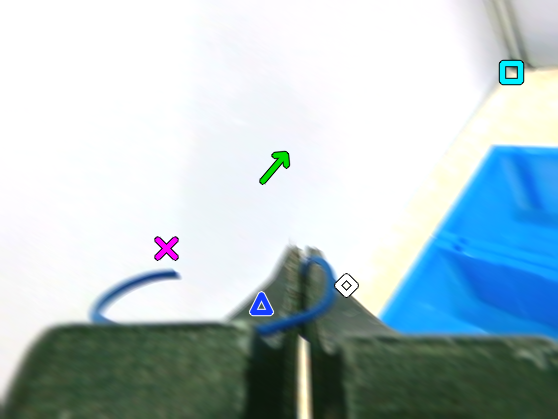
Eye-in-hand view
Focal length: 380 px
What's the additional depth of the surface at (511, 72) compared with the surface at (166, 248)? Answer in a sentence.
The difference in camera distance, the surface at (511, 72) minus the surface at (166, 248), is 21.0 centimeters.
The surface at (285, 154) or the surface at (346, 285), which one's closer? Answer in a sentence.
Of the surface at (346, 285) and the surface at (285, 154), the shallower in depth is the surface at (285, 154).
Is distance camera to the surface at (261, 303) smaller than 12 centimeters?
Yes.
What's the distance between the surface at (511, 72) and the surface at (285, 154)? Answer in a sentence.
A string stretched from the surface at (511, 72) to the surface at (285, 154) would measure 51.1 centimeters.
